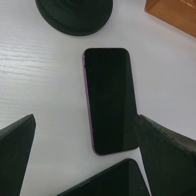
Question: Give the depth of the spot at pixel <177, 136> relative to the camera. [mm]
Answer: 99 millimeters.

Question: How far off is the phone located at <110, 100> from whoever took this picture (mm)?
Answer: 246 millimeters.

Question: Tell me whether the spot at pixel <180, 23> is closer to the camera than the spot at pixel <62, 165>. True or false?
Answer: False.

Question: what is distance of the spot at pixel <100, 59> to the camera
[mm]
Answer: 248 millimeters.

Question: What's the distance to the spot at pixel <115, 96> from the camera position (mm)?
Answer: 250 millimeters.

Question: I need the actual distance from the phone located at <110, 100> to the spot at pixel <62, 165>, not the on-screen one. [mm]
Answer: 106 millimeters.

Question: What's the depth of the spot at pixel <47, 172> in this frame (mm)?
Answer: 213 millimeters.

